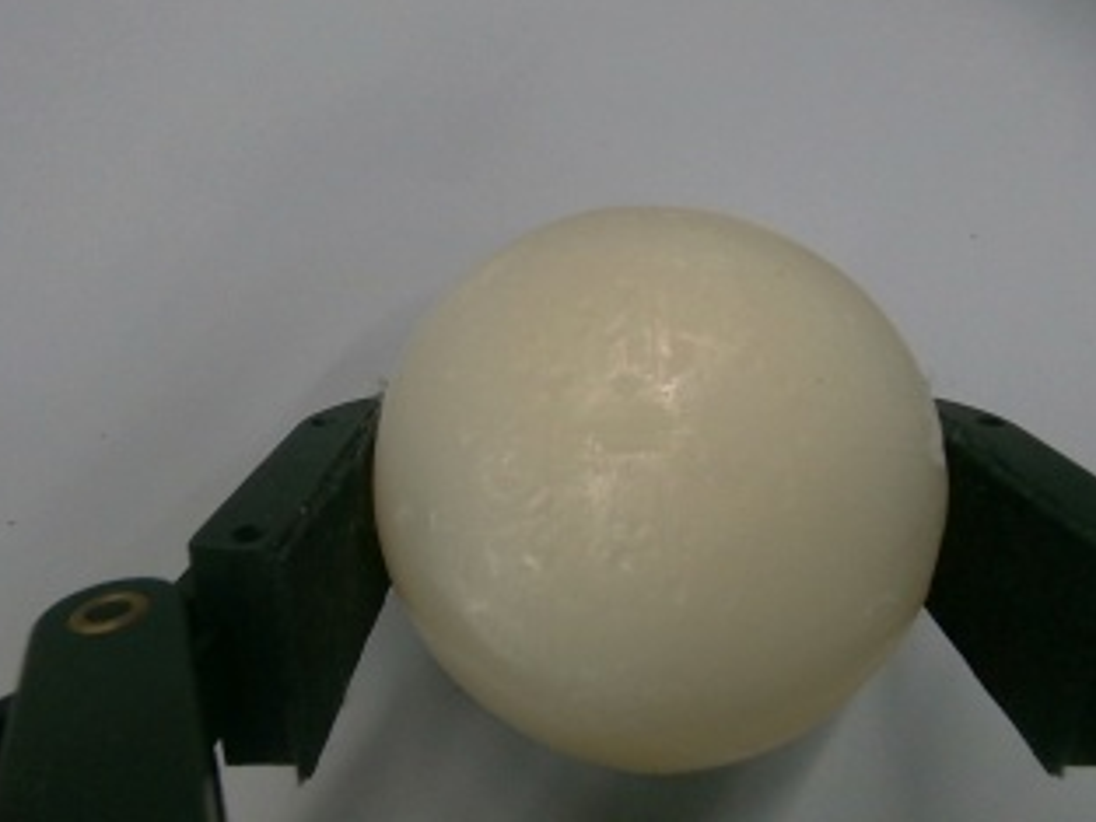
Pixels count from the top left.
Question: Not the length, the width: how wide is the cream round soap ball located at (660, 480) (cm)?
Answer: 5.7cm.

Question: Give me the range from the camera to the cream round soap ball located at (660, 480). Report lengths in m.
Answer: 0.070m.

